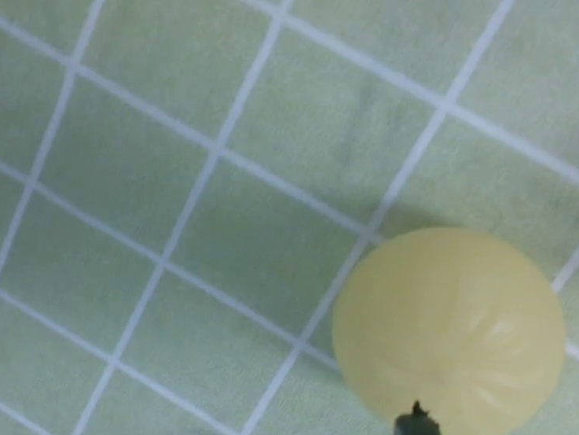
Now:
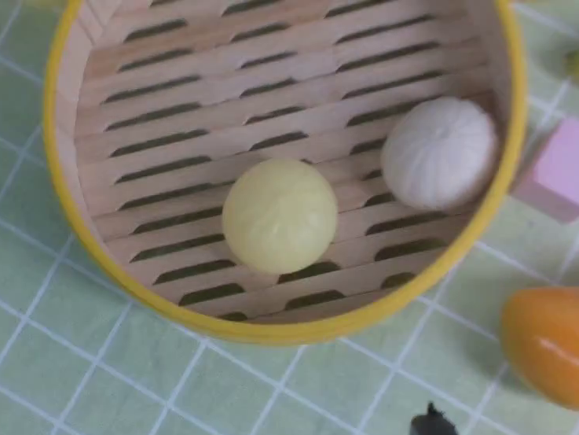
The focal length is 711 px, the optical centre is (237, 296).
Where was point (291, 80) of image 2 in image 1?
out of view
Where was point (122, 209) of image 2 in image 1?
out of view
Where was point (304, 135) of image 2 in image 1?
out of view
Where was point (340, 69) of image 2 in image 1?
out of view
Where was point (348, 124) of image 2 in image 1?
out of view
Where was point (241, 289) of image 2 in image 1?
out of view
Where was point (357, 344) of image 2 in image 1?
out of view
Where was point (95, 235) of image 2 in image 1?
out of view
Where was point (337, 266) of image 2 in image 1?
out of view
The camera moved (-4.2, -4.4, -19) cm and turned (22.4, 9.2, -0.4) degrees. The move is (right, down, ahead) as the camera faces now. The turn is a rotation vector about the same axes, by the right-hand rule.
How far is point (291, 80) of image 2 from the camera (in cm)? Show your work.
Match in image 1: out of view, so can't triangulate
Depth by eye ≈ 39.7 cm
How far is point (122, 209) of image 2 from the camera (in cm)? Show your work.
Match in image 1: out of view, so can't triangulate
Depth by eye ≈ 38.4 cm
